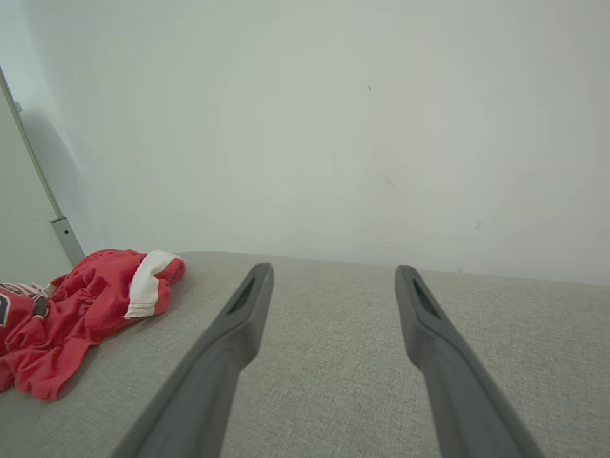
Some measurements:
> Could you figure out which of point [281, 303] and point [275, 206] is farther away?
point [275, 206]
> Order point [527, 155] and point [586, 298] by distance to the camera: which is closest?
point [586, 298]
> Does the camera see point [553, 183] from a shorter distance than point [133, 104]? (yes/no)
yes
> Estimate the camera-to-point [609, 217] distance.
approximately 16.1in
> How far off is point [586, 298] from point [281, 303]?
approximately 12.2in
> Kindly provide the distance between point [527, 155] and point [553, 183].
approximately 2.3in
